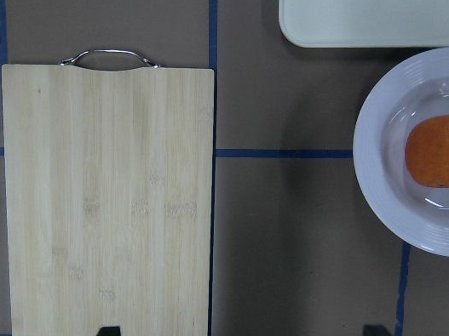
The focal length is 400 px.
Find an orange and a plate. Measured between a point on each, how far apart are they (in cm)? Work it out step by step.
Orange: pixel (440, 152), depth ≈ 42.2 cm
Plate: pixel (435, 82), depth ≈ 43.2 cm
Offset in the image plane ≈ 7.8 cm
Depth offset = 43.2 − 42.2 = 1.0 cm
Distance = √(offset in the image plane² + depth offset²) = √(7.8² + 1.0²) = 7.9 cm
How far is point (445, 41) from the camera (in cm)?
45.2
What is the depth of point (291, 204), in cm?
47.8
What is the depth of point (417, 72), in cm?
42.9
